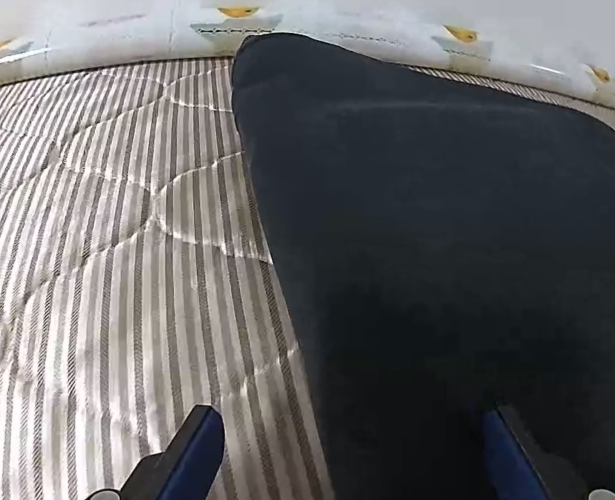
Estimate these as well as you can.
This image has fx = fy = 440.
Looking at this photo, what's the depth of the surface at (534, 379) in cm? Digits only. -> 13.0
Need depth of the dark navy garment at (474, 288) from the camera. In cm, please. Digits only. -> 15.4
Estimate the true distance between the patterned white bolster at (291, 23) and the striped mattress at (38, 301). In cm, please. Digits only. -> 33.7
